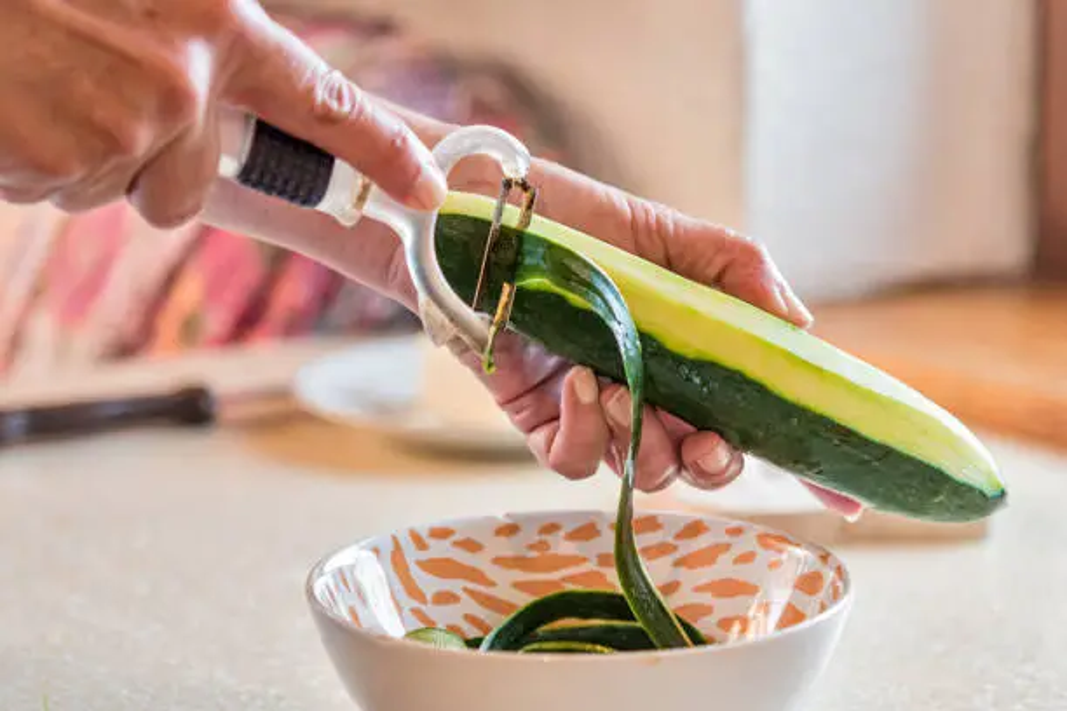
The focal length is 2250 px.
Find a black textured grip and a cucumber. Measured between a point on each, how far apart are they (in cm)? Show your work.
Black textured grip: pixel (286, 168), depth ~ 63.2 cm
Cucumber: pixel (734, 370), depth ~ 70.4 cm
Offset in the image plane ~ 14.4 cm
Depth offset = 70.4 - 63.2 = 7.2 cm
Distance = sqrt(offset in the image plane**2 + depth offset**2) = sqrt(14.4**2 + 7.2**2) = 16.1 cm
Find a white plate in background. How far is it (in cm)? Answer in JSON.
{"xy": [405, 399], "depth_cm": 122.8}
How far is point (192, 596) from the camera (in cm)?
88.5
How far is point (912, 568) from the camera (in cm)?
90.6
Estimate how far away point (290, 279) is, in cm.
154.1
